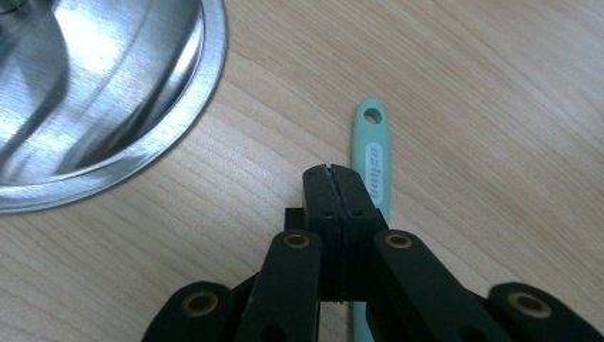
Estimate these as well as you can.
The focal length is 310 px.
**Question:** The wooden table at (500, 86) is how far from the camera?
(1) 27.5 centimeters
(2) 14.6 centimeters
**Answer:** (2)

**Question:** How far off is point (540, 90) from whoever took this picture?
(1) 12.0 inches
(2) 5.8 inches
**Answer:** (2)

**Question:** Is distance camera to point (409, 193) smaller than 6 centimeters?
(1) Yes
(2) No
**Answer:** (2)

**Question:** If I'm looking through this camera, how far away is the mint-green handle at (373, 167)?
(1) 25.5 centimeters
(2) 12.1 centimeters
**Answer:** (2)

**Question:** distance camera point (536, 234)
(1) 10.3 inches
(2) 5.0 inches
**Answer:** (2)

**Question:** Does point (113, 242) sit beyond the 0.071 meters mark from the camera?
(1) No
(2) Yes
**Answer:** (2)

